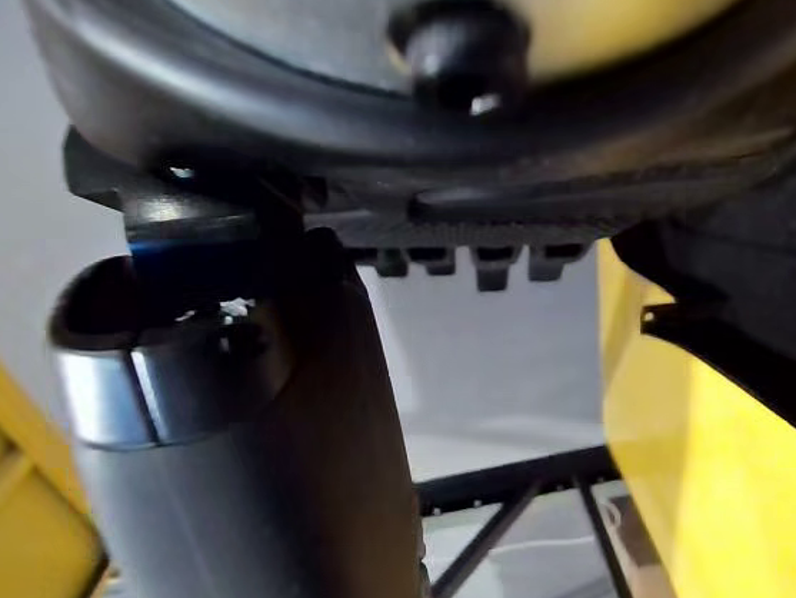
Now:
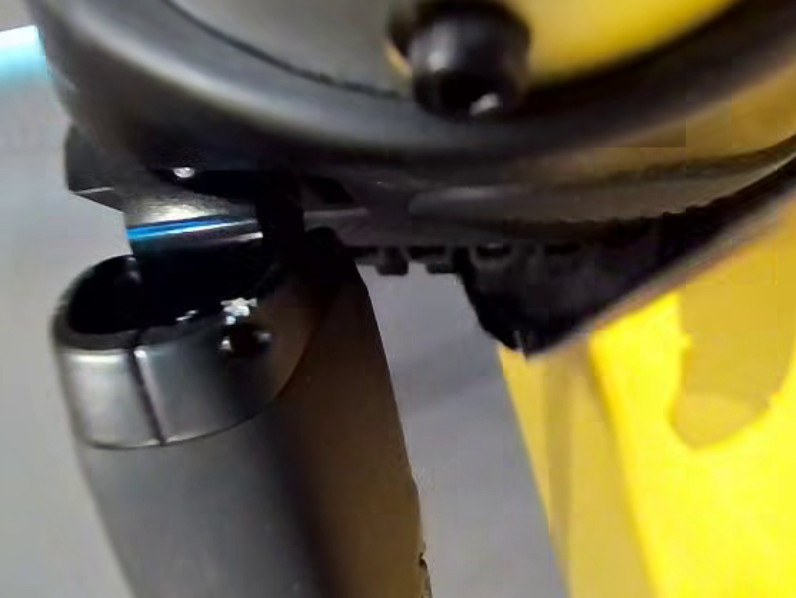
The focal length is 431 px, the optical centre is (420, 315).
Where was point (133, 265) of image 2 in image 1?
on the gripper
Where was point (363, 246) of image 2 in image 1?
on the gripper
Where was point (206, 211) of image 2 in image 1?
moved
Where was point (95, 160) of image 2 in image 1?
on the gripper
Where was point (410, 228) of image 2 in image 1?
on the gripper
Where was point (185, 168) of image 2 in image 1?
on the gripper
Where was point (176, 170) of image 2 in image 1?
on the gripper
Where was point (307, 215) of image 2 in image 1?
on the gripper
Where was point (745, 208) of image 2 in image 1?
on the gripper
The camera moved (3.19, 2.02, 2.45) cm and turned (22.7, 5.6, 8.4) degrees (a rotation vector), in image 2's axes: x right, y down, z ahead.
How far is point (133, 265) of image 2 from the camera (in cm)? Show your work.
Same point in image 1: it moves with the camera, so can't triangulate
Estimated depth ~ 6.2 cm
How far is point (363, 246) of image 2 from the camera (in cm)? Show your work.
Same point in image 1: it moves with the camera, so can't triangulate
Estimated depth ~ 7.8 cm
